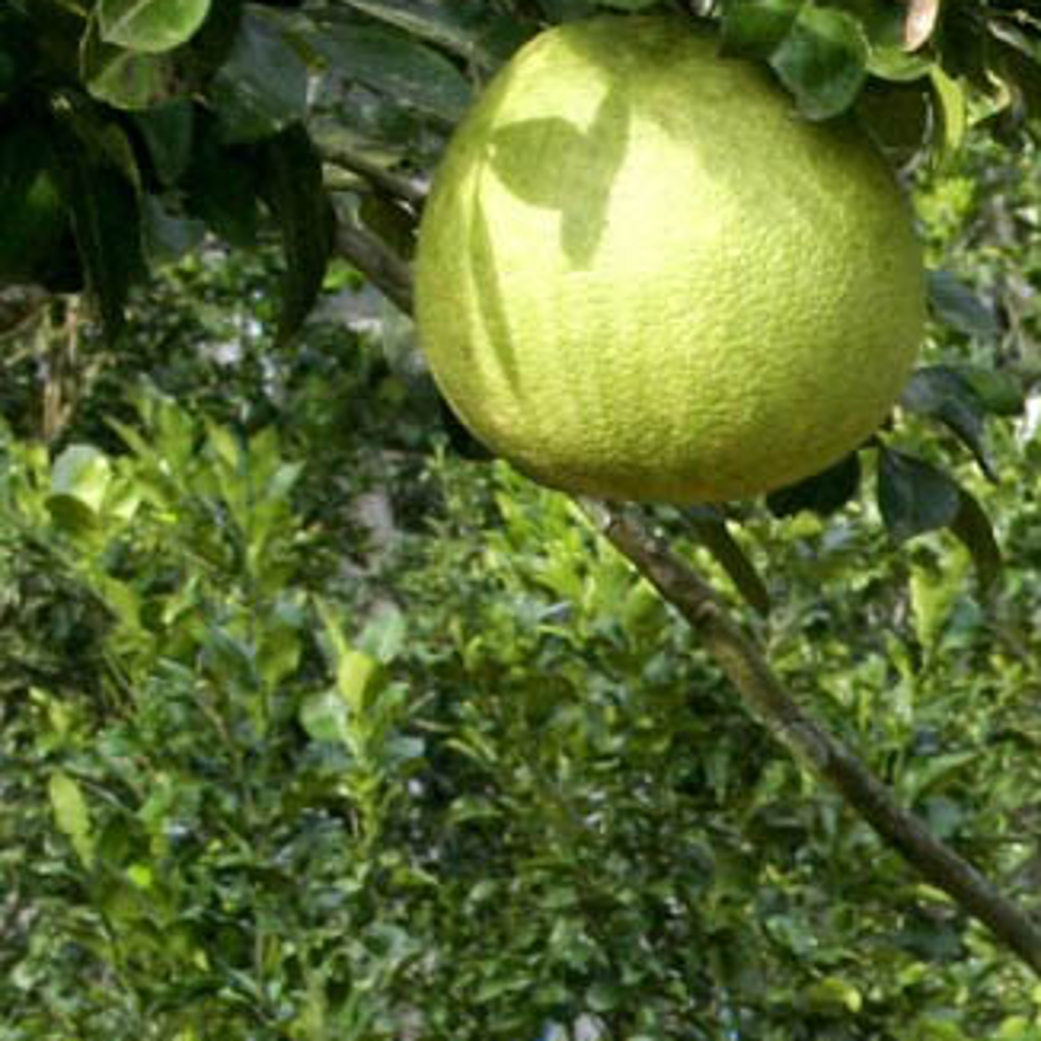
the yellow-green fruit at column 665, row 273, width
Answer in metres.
0.15 m
